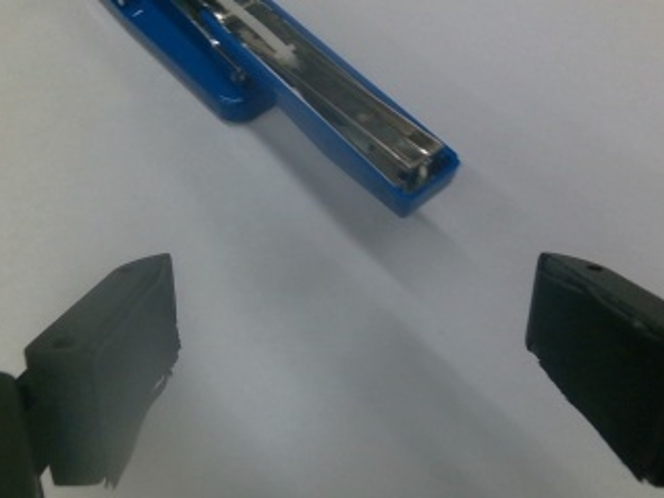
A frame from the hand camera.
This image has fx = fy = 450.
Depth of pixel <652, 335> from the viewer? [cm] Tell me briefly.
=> The estimated depth of pixel <652, 335> from the camera is 6.9 centimetres.
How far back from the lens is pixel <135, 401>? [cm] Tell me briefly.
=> In this image, the depth of pixel <135, 401> is roughly 7.7 centimetres.
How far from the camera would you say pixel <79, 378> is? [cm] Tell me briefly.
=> Pixel <79, 378> sits 6.3 centimetres from the camera.
